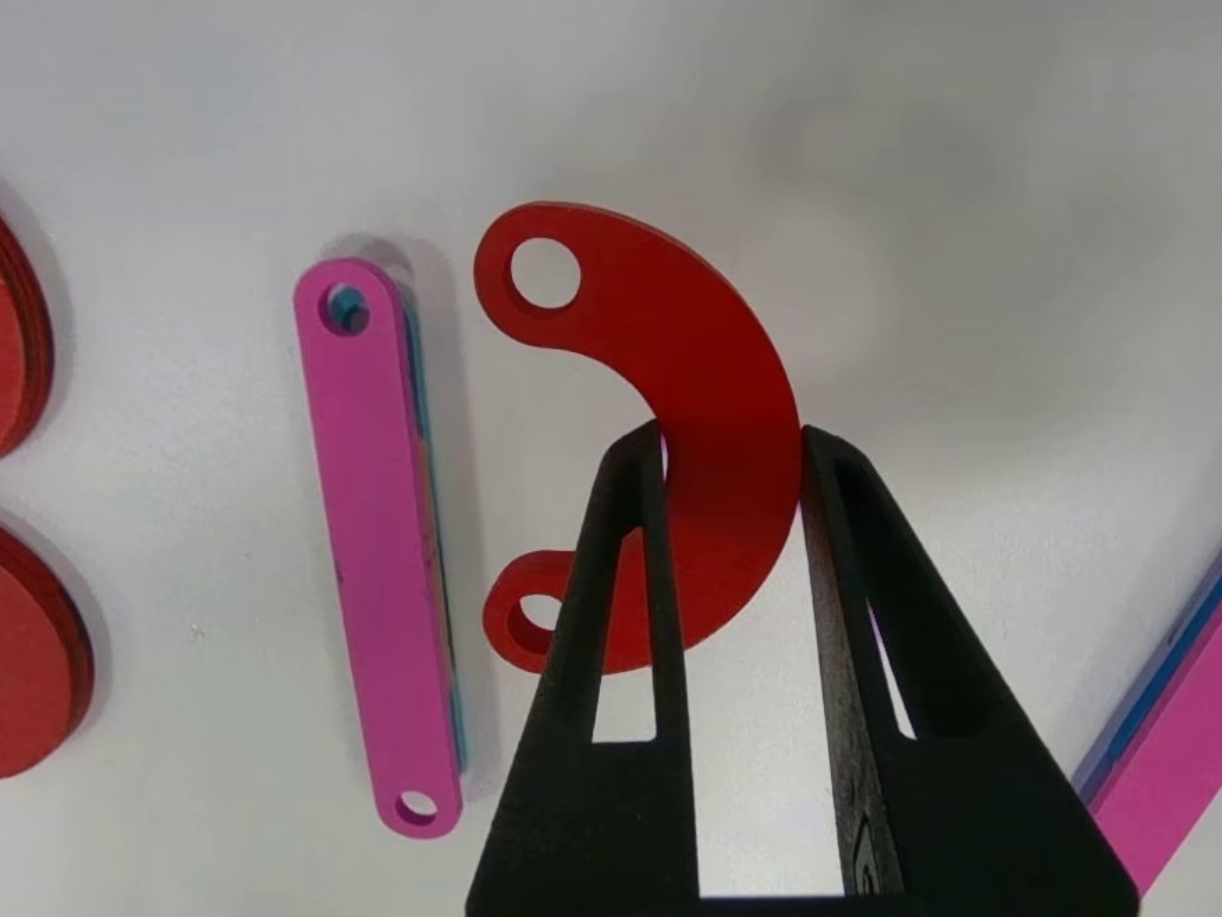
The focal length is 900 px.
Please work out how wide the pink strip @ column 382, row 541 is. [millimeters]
I'd say 22 millimeters.

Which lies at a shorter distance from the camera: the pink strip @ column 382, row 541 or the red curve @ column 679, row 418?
The red curve is the nearer one.

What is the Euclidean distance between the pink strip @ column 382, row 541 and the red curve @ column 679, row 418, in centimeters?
I'd say 8 centimeters.

